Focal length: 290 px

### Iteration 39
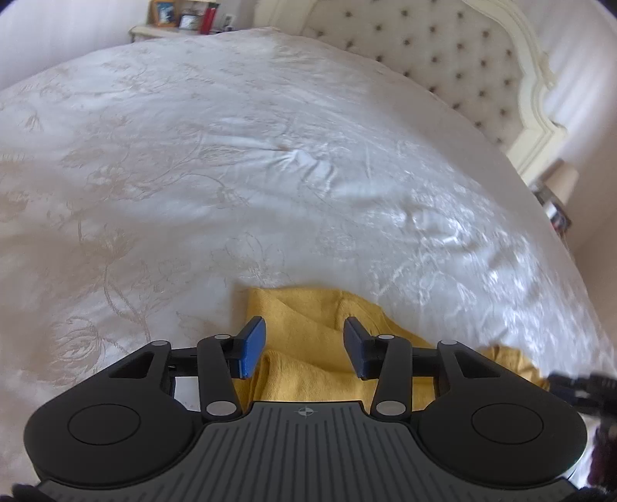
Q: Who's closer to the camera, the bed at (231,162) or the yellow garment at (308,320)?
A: The yellow garment is closer to the camera.
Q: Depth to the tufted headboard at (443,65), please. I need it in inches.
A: Close to 41.9 inches.
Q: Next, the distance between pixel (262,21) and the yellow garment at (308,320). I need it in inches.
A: Straight line: 60.1 inches.
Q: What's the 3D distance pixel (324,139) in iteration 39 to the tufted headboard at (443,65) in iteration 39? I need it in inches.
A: Close to 44.7 inches.

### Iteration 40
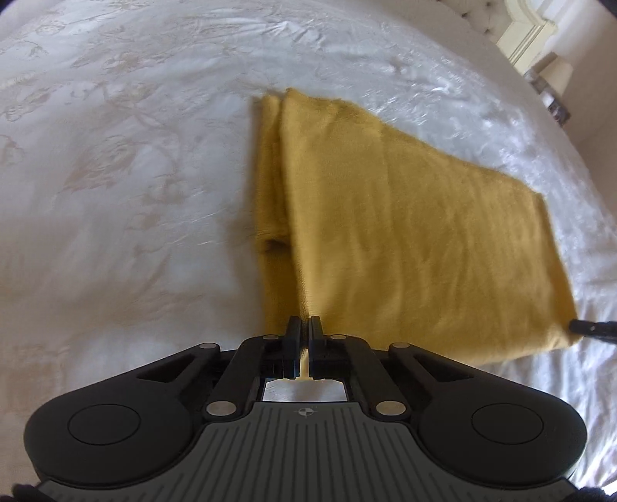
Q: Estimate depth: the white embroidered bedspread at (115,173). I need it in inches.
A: Its depth is about 6.5 inches.
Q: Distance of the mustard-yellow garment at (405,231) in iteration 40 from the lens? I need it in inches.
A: The mustard-yellow garment at (405,231) in iteration 40 sits about 8.9 inches away.
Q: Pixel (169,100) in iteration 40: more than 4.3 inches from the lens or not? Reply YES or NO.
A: YES
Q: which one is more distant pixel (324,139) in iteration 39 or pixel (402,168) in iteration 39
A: Pixel (402,168) in iteration 39 is farther.
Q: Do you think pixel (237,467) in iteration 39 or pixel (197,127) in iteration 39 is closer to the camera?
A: Pixel (237,467) in iteration 39 is closer.
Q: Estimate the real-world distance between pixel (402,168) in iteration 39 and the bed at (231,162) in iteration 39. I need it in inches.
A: Looks like 14.8 inches.
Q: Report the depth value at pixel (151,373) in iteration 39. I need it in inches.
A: Roughly 2.8 inches.
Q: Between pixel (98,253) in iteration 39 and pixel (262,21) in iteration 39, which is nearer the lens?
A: Pixel (98,253) in iteration 39.
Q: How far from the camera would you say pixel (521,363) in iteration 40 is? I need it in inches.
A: Estimated at 8.2 inches.
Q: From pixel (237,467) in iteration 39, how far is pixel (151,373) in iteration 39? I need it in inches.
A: About 1.7 inches.
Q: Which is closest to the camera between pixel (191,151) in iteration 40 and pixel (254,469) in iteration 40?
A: Pixel (254,469) in iteration 40 is in front.
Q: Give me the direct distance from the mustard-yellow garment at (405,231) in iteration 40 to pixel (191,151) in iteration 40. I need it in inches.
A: It's about 7.1 inches.
